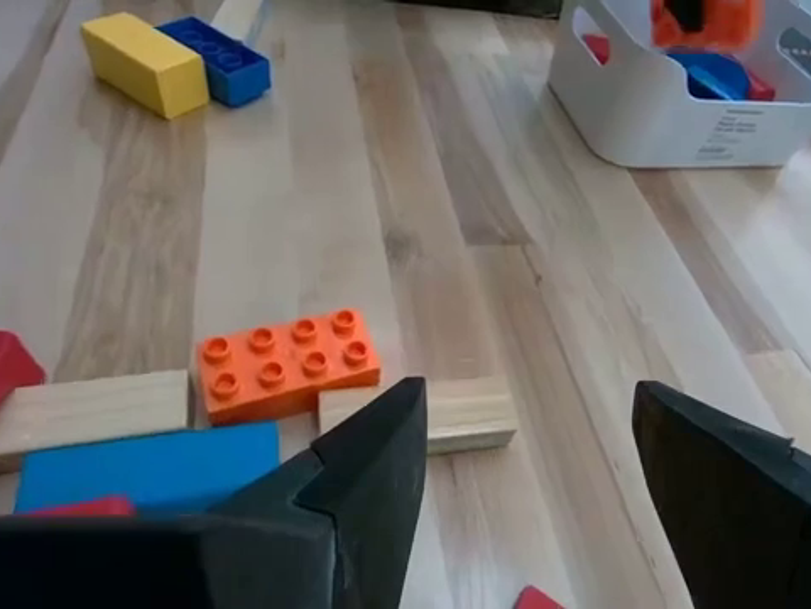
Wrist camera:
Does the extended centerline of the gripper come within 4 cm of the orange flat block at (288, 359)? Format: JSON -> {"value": false}
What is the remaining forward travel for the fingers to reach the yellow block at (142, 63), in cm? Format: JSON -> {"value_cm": 22.0}
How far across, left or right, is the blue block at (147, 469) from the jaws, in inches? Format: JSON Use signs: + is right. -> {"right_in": -4.7}
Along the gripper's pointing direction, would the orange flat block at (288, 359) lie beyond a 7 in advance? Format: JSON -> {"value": false}
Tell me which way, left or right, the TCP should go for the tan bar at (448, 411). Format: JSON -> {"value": "left"}
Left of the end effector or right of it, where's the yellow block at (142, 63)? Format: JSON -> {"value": "left"}
